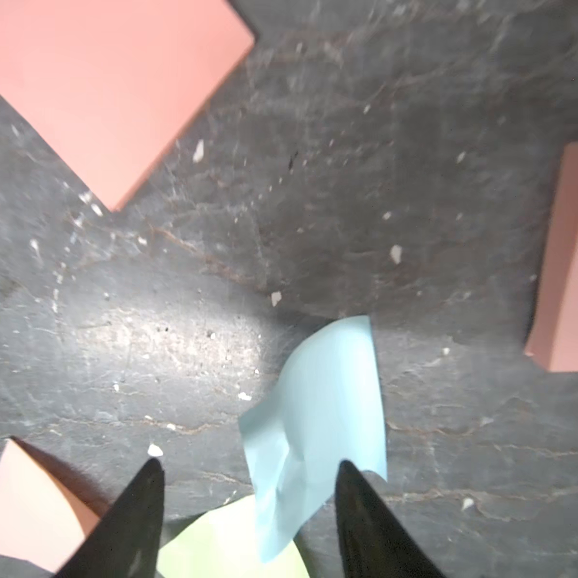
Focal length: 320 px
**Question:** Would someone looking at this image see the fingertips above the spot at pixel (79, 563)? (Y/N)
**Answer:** Y.

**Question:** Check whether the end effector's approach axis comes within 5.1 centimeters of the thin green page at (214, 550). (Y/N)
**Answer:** N.

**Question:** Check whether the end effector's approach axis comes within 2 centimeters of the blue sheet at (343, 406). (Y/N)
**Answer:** N.

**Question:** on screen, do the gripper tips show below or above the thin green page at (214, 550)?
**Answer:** Above.

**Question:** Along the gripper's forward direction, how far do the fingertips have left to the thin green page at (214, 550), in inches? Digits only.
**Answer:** 1.5

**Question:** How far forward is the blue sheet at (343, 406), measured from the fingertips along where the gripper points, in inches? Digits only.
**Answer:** 1.7

